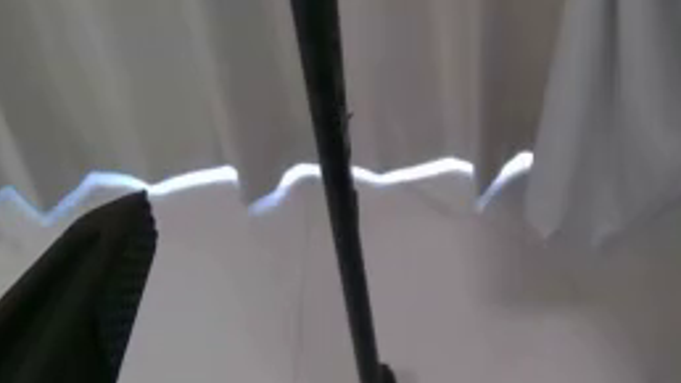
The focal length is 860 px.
Q1. Give the depth of the spot at pixel (62, 38) relative to the camera. Give it in m.
A1. 1.48 m

Q2. Estimate the camera's range to the spot at pixel (489, 379). Give it in m.
A2. 1.25 m

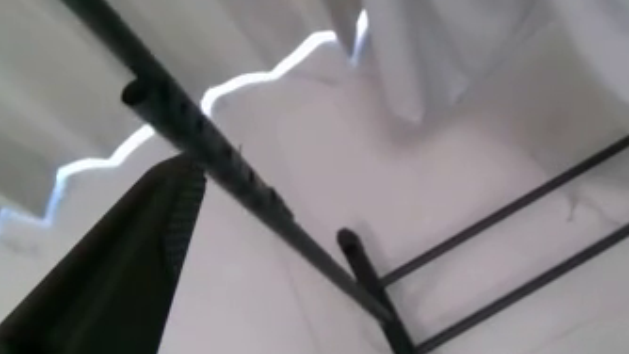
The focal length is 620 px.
Q3. Give the depth of the spot at pixel (285, 328) relative to the camera. Give it in m.
A3. 1.17 m

Q4. Estimate the camera's range to the spot at pixel (366, 240). Give it in m.
A4. 1.19 m

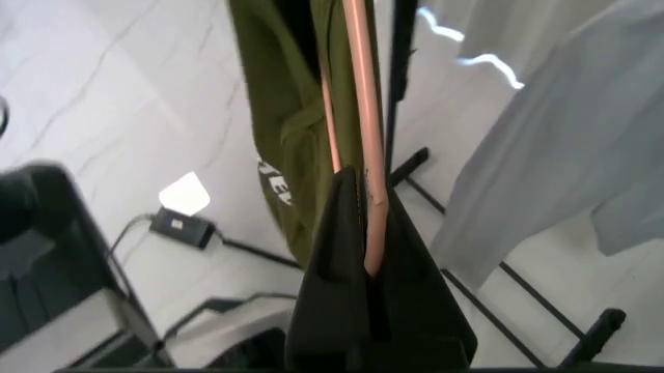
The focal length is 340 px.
Q5. Give the depth of the spot at pixel (172, 190) relative to the camera. Give it in m.
A5. 1.26 m

Q6. Estimate the camera's range to the spot at pixel (507, 92). Give it in m.
A6. 1.31 m

